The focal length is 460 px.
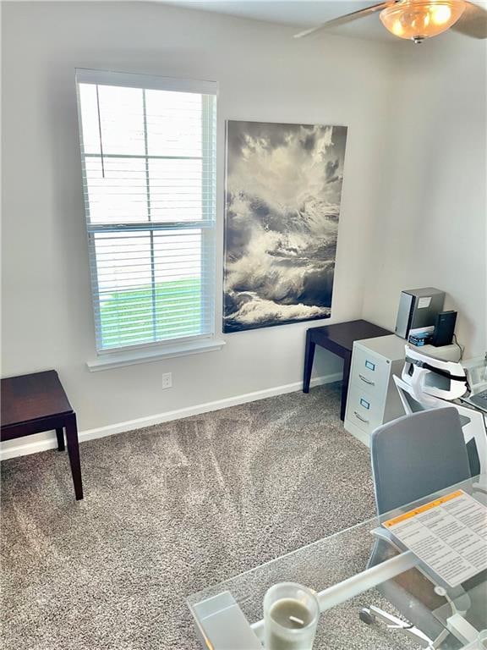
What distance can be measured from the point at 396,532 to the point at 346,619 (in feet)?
0.95

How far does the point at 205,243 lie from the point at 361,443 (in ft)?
5.29

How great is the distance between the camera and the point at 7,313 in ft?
7.91

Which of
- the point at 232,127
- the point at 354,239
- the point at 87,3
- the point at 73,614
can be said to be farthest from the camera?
the point at 354,239

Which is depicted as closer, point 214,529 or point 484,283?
point 214,529

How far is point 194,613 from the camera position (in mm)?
1170

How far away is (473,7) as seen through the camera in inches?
59.5

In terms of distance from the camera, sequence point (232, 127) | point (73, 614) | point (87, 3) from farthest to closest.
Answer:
point (232, 127) → point (87, 3) → point (73, 614)

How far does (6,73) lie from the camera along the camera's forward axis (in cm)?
212

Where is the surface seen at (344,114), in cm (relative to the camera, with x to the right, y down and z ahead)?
(68, -141, 306)

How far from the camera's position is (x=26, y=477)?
2498 mm

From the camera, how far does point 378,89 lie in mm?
3135

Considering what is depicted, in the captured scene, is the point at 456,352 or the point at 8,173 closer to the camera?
the point at 8,173

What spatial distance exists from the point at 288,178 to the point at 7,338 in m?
1.94

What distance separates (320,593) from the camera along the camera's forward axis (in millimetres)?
1246

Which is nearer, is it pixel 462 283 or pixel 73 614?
pixel 73 614

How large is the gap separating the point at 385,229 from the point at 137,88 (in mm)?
1972

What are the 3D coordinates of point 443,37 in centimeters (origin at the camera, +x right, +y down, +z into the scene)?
(122, -175, 278)

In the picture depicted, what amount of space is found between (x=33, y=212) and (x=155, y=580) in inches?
72.9

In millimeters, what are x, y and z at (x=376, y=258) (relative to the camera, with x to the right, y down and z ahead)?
(1023, -510, 3504)

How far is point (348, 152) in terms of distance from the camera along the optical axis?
125 inches

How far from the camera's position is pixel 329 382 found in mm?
3701

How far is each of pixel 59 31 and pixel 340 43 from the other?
5.54ft
